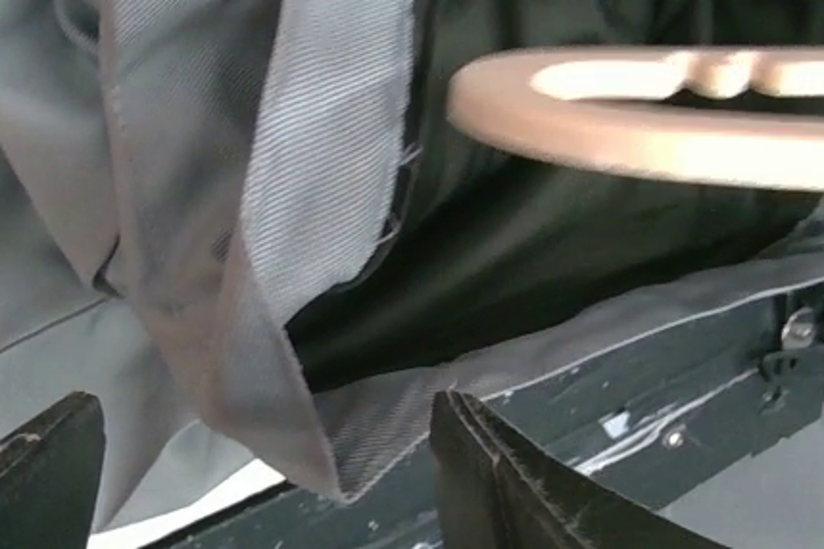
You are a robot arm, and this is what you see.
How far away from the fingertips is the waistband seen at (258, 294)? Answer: 0.020 m
